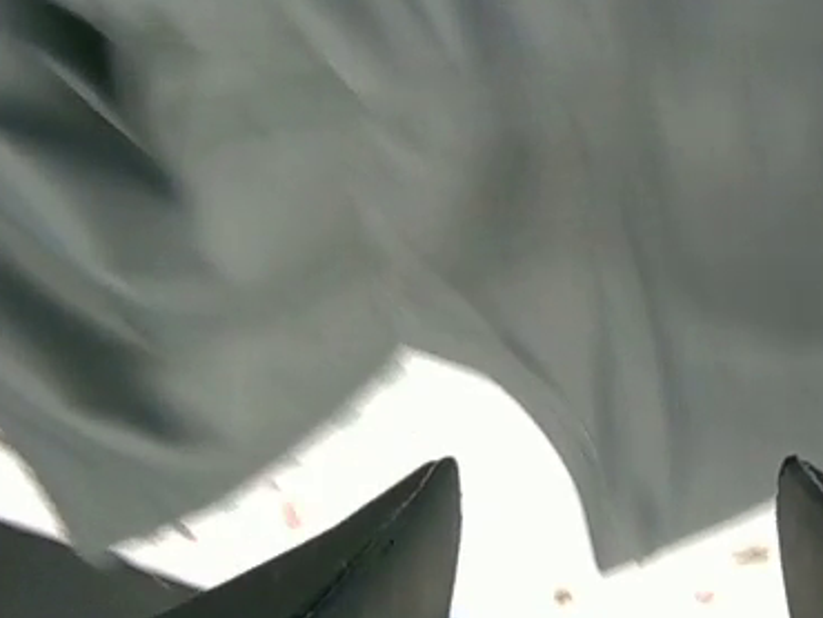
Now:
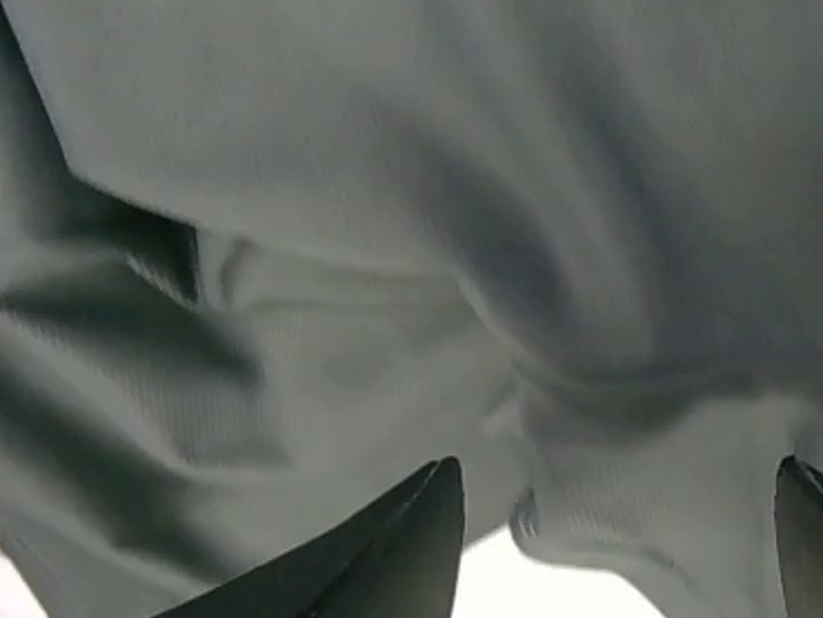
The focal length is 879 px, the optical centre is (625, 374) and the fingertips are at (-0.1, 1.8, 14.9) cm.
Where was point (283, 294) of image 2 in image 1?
[188, 82]
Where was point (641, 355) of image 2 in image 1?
[480, 102]
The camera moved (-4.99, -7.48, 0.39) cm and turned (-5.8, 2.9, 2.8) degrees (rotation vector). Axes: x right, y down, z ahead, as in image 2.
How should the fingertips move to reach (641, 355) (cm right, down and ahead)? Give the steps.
Match in image 1: (480, 102)
Lens distortion: small
With the camera's turn undone = (480, 102) rotated by (5.8, -2.9, -2.8) degrees = (411, 7)
Parallax in y = 7 - 355 = -348 px
Pixels from centre = 7 - 374 = -367 px
Depth = (focal length * move down - pixels from centre * move ahead) / parallax = (879 * (-7.48) - (-367) * 0.39) / (-348) = (-6574.92 - (-143.13)) / (-348) = -6431.79 / (-348) = 18.5 cm
Right of the camera = (x - centre x) * depth / focal length = (641 - 625) * 18.5 / 879 = 0.3 cm
Down from the camera = (y - centre y) * depth / focal length = (355 - 374) * 18.5 / 879 = -0.4 cm
From the fingertips = (right, down, depth) - fingertips = (0.3, -0.4, 18.5) - (-0.1, 1.8, 14.9) = (0.4, -2.2, 3.6) cm
Is that point where the fingertips would close? no
